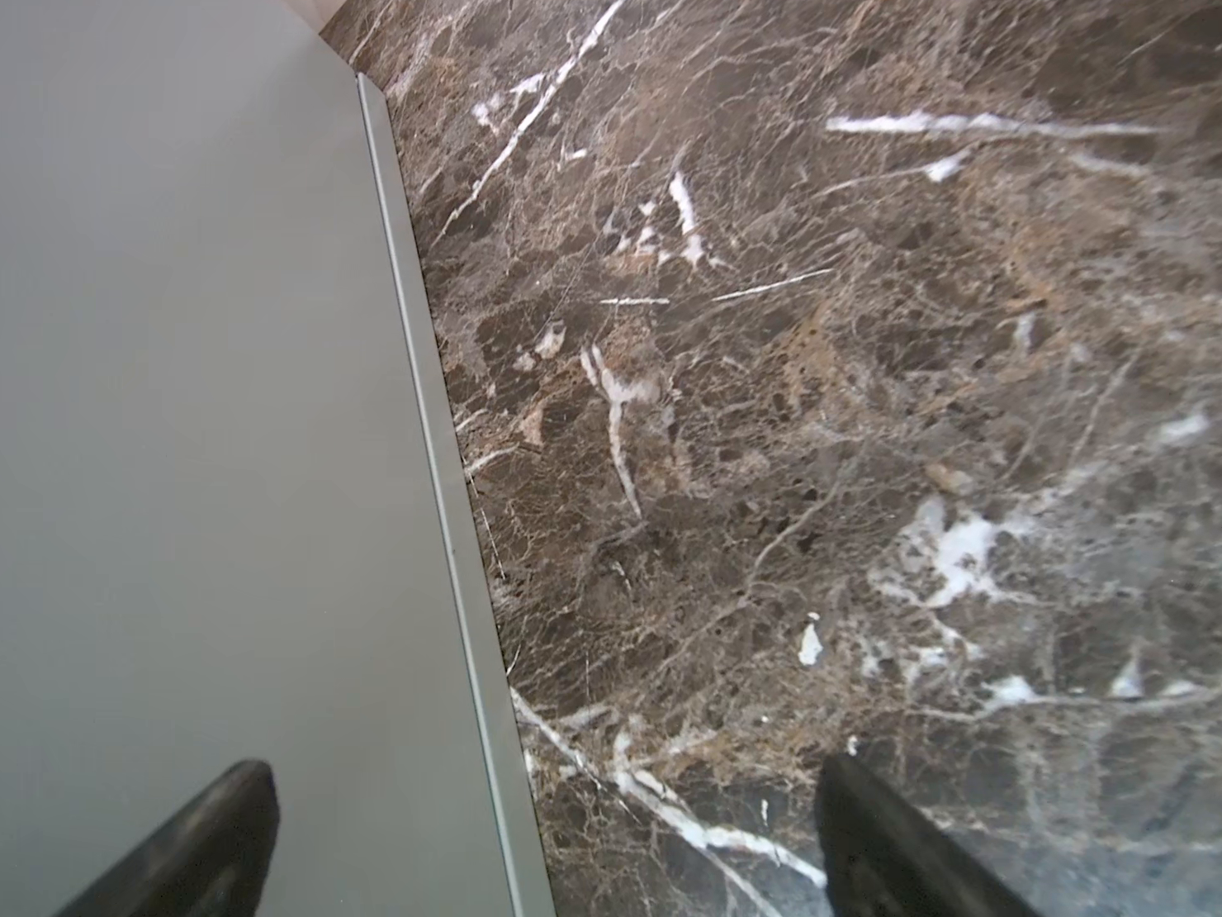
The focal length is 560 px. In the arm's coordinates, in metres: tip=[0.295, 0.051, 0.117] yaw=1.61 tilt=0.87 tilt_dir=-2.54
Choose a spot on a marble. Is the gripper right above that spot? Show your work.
Marble: at (883, 266)
Where the gripper would land: (712, 704)
Error right in the picture ≈ 0.065 m
Error up in the picture ≈ 0.130 m
Picture right, in the arm's axes = (cos(yaw), sin(yaw)) = (cos(1.61), sin(1.61)) = (-0.039, 0.999)
Picture up, in the arm's axes = (-sin(yaw), cos(yaw)) = (-0.999, -0.039)
Move = error right * picture right + error up * picture up = 0.065 * (-0.039, 0.999) + 0.130 * (-0.999, -0.039) = (-0.132, 0.060) m
Goal = tip + move = (0.295, 0.051) + (-0.132, 0.060) = (0.163, 0.111) m
Length of the move = sqrt((-0.132)^2 + 0.060^2) = 0.145 m
Lined up (within 0.02 m)? 0.145 >= 0.02, so no
